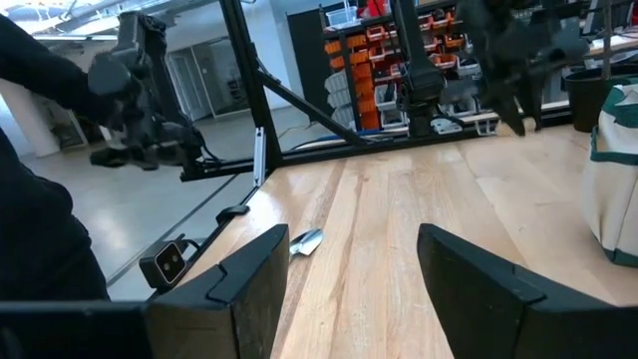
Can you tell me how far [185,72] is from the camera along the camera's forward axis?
14.993 feet

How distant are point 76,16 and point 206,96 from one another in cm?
200.4

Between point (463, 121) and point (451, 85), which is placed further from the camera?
point (463, 121)

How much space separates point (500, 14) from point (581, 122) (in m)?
0.325

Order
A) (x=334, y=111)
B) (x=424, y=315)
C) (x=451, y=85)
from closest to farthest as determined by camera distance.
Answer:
(x=424, y=315) → (x=451, y=85) → (x=334, y=111)

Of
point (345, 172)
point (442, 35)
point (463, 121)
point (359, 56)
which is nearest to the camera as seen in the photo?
point (345, 172)

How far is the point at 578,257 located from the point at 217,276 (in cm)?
37.9

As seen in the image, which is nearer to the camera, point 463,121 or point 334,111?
point 463,121

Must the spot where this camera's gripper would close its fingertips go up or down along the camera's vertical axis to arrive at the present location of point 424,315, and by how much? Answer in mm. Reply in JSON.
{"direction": "down", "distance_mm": 106}

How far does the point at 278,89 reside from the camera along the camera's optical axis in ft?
2.417

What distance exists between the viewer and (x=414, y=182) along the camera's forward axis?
1.838 feet

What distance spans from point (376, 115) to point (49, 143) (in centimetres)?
461.1

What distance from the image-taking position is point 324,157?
0.788m

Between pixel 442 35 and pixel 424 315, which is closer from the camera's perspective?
pixel 424 315

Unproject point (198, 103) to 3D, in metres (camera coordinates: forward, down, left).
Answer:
(4.662, -1.123, 1.767)

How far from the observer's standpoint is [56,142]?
14.769ft

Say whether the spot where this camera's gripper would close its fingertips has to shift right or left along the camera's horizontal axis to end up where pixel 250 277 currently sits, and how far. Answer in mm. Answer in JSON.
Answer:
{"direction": "left", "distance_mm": 25}

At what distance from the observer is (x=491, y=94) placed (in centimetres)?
43.0

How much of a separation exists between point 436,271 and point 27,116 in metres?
5.850

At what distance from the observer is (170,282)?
1.377 ft

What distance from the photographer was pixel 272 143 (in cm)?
80.0

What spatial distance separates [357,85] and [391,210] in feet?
7.782

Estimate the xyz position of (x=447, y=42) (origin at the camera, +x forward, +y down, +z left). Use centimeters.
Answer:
(213.3, -92.1, -84.2)

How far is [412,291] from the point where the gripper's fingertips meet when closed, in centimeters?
25.1

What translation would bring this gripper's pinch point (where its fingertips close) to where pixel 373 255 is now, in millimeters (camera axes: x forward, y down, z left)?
(288, 74, -54)

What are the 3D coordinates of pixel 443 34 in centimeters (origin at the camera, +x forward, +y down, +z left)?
(212.3, -96.9, -81.2)

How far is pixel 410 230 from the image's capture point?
1.407ft
